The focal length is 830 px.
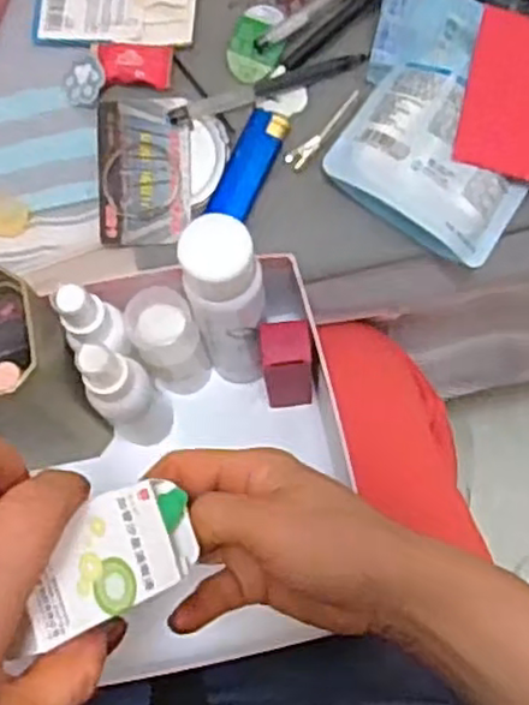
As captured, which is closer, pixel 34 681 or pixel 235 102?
pixel 34 681

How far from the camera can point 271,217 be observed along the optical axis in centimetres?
49.6

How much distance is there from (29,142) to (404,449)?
300 mm

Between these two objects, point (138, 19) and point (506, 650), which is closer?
point (506, 650)

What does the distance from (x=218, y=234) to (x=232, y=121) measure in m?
0.136

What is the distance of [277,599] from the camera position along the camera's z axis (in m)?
0.377

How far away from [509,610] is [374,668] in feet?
0.301

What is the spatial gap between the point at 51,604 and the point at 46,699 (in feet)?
0.096

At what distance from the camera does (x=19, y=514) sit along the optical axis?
9.90 inches

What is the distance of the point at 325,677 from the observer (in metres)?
0.394

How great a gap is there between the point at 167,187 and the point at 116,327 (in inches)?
4.10

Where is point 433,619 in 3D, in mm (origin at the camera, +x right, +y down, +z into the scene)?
(70, 111, 337)

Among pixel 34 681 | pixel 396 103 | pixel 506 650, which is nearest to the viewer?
pixel 34 681

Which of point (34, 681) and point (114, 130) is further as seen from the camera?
point (114, 130)

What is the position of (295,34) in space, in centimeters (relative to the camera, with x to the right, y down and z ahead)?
(1.9, -18.8, 50.5)

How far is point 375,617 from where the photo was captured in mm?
342

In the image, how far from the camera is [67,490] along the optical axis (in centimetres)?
27.1

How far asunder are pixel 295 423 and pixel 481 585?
189 millimetres

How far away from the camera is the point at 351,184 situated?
1.562ft

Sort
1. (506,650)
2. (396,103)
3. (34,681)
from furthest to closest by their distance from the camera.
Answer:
(396,103), (506,650), (34,681)

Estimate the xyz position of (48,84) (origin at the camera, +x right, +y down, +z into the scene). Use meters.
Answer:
(-0.128, -0.159, 0.515)

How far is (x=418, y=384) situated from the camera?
0.582 meters

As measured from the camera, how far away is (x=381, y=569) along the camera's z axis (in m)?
0.339
